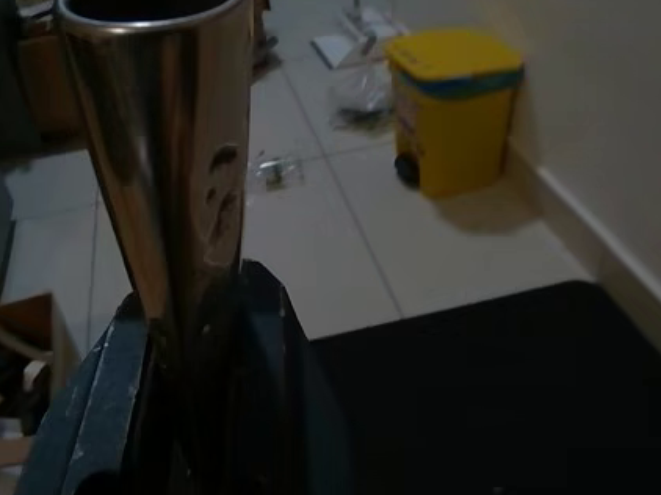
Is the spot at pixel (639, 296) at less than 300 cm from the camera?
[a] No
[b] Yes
b
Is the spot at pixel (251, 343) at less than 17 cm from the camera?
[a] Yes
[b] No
a
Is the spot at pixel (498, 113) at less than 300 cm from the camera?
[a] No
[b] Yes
b
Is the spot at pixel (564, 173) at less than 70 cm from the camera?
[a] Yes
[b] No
b
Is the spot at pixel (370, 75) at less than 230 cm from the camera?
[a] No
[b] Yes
b
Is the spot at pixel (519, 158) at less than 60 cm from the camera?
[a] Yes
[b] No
b
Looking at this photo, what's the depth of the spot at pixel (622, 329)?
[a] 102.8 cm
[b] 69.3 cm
a
